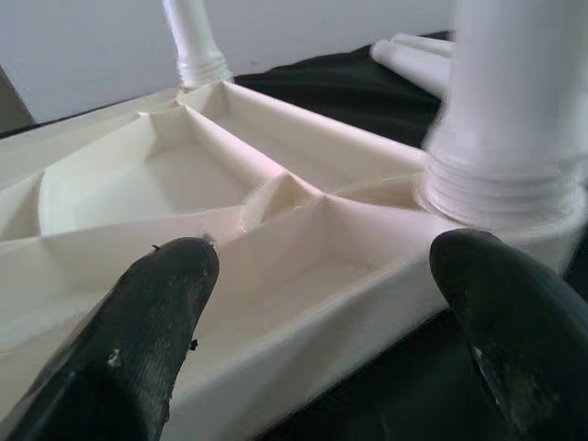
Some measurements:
Question: Estimate how far from the lens the spot at pixel <152, 97> is. [inches] Leave out the unit.
Answer: 13.1

Question: Quick one: depth of the spot at pixel <152, 358>? [inches] Leave out the unit.
Answer: 2.5

Question: I want to know how far the spot at pixel <440, 252> is from the spot at pixel <152, 97>. [inches] Leave out the unit.
Answer: 12.2

Question: From this vantage point, how far off is the spot at pixel <487, 356>? [inches] Leave out the unit.
Answer: 3.0

Question: camera distance: the spot at pixel <440, 252> less than the spot at pixel <157, 101>? (Y/N)
Answer: Y.

Question: Camera distance of the spot at pixel <493, 388>? [inches] Leave out the unit.
Answer: 2.9

Question: Is the spot at pixel <153, 256> less than 5in away from where the picture was taken? (Y/N)
Answer: Y.

Question: How far do you reckon the spot at pixel <493, 388> is from the spot at pixel <157, 101>? [inches] Leave out the unit.
Answer: 13.0

